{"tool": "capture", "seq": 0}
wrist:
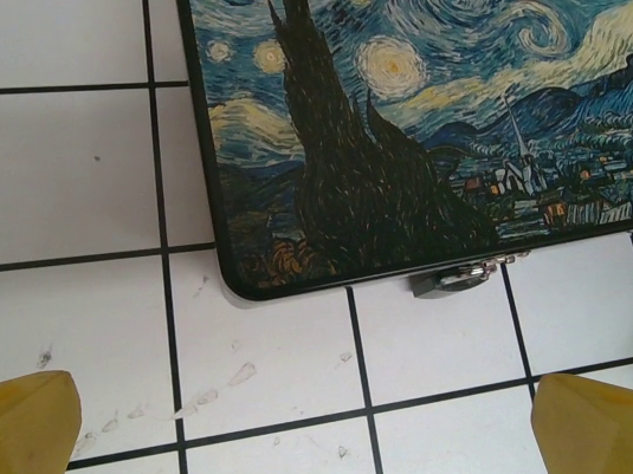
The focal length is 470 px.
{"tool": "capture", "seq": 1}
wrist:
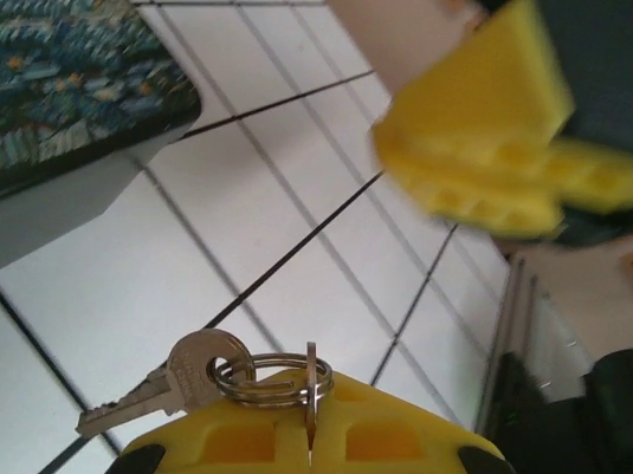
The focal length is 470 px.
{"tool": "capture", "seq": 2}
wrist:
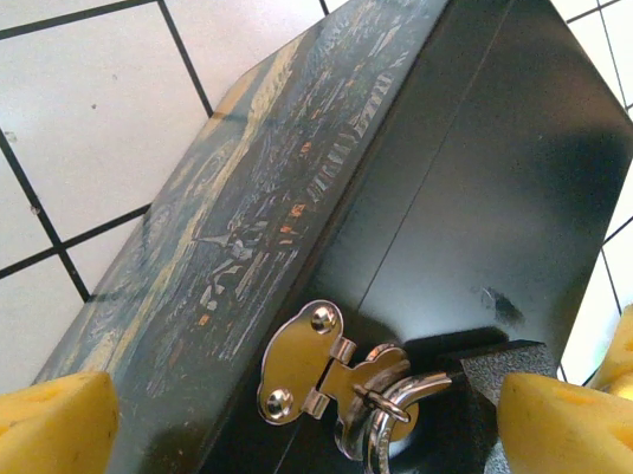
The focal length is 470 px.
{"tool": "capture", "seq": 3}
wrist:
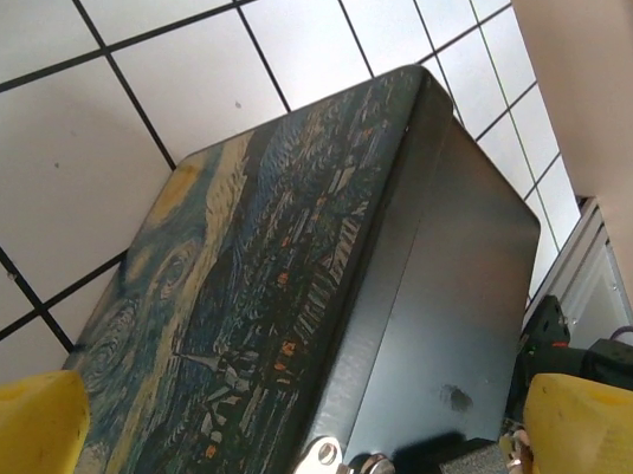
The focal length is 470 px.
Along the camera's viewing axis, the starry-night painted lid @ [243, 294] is 14.8 cm out.
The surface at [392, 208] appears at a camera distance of 12.6 cm.
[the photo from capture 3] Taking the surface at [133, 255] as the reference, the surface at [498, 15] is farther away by 29.6 cm.
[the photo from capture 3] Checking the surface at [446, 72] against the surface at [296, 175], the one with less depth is the surface at [296, 175].
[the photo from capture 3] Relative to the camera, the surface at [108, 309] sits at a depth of 22.6 cm.
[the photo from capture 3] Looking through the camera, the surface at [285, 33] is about 33.2 cm away.
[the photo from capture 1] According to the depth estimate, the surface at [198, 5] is 36.2 cm from the camera.
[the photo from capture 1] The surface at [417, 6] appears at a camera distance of 57.7 cm.
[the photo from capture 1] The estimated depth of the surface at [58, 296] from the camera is 19.2 cm.
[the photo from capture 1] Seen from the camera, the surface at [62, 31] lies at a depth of 14.4 cm.
